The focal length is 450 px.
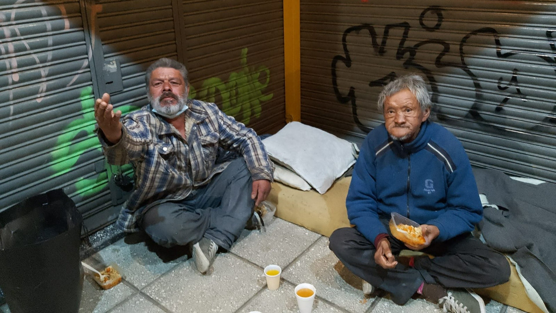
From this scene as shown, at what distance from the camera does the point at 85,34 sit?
308 centimetres

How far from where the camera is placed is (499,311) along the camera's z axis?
2578 mm

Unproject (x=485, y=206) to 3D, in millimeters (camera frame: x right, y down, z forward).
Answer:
(1439, 345, 3102)

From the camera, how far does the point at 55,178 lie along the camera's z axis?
3.15m

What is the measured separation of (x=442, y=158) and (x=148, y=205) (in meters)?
1.93

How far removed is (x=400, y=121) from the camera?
2.59 m

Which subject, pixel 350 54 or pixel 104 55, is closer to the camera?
pixel 104 55

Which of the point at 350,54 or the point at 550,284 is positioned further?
the point at 350,54

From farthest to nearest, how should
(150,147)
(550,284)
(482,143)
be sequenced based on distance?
(482,143) > (150,147) > (550,284)

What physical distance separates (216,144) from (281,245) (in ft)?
2.89

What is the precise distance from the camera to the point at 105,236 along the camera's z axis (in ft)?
11.1

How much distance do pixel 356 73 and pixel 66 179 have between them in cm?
271

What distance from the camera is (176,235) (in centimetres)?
294

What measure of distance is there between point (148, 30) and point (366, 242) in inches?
89.1

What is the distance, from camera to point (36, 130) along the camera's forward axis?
9.80 ft

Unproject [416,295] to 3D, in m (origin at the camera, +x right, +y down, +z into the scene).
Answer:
(0.84, 0.84, 2.70)

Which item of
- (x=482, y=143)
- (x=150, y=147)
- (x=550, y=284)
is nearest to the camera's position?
(x=550, y=284)

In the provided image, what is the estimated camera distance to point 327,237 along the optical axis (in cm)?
335

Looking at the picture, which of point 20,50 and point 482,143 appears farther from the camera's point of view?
point 482,143

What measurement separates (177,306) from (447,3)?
303 cm

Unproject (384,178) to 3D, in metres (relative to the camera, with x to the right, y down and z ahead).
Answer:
(0.65, 0.14, 2.74)

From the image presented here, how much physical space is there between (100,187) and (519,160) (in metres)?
3.34

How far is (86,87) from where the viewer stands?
319cm
